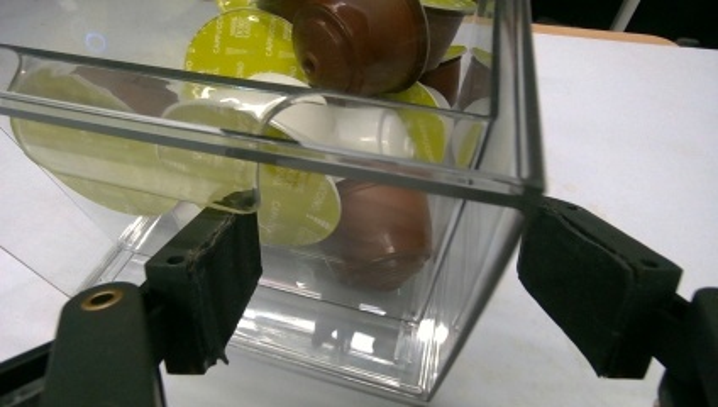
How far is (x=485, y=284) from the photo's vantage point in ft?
0.210

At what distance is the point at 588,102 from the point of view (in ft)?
0.821

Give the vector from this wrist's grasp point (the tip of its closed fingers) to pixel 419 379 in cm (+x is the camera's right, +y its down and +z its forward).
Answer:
(1.4, 5.9, 2.5)

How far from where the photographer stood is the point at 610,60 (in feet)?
0.938

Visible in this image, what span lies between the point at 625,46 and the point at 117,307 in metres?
0.382

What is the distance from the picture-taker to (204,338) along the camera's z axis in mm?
68

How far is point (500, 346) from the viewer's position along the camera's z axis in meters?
0.145

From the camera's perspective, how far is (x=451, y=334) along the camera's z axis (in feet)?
0.299

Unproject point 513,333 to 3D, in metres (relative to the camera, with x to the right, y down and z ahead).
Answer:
(0.063, 0.053, 0.148)

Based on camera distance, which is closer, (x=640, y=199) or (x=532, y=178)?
(x=532, y=178)

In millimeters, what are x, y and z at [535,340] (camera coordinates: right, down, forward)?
(71, 55, 146)

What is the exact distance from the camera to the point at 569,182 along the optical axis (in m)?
0.202

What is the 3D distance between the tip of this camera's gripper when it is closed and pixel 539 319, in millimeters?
88

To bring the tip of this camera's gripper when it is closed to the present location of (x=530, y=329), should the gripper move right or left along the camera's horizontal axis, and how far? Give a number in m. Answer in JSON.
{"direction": "right", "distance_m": 0.061}

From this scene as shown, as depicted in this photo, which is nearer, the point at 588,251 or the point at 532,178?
the point at 532,178

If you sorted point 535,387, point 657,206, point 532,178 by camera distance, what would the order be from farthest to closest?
point 657,206 > point 535,387 > point 532,178

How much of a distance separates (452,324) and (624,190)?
0.165 metres

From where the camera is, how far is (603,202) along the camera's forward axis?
0.192m

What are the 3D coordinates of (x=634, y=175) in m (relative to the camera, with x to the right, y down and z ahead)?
(0.155, -0.015, 0.205)

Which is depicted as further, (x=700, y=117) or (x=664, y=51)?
(x=664, y=51)

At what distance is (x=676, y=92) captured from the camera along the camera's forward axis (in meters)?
0.257

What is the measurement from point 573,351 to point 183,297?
0.145 meters

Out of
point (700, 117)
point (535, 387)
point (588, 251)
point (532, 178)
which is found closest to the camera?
point (532, 178)

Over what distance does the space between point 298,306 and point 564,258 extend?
0.355ft

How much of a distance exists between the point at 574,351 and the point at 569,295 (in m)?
0.083

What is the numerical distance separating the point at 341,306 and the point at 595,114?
21.2 centimetres

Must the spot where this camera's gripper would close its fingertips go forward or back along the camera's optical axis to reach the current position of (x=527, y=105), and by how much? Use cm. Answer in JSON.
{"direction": "back", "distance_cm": 5.4}
